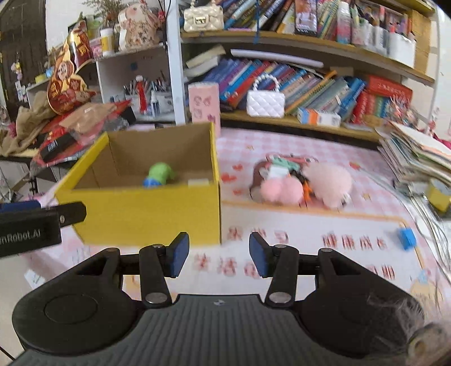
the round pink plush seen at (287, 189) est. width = 4.7 cm
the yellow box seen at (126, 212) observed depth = 26.3 cm
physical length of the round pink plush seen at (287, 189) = 7.7 cm
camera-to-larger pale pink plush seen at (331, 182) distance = 34.4 cm
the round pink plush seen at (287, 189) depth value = 35.5 cm
